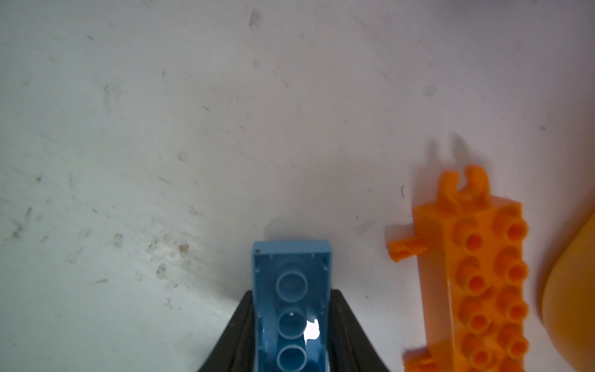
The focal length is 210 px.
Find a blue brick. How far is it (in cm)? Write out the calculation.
Position in the image: (290, 265)
Edges: (253, 306), (328, 306)
Apparent size = 328 - 253 = 75 px
Real size ≈ 3.0 cm
Depth = focal length × real size / apparent size = 210 × 3.0 / 75 = 8.4 cm
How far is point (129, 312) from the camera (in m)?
0.096
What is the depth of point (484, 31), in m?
0.084
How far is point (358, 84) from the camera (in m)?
0.085
